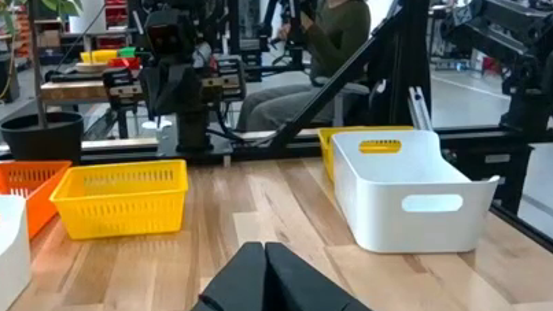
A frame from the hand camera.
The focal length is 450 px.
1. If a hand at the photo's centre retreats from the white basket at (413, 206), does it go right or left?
Left.
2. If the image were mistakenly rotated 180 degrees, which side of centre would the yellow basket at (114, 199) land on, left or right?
Right.
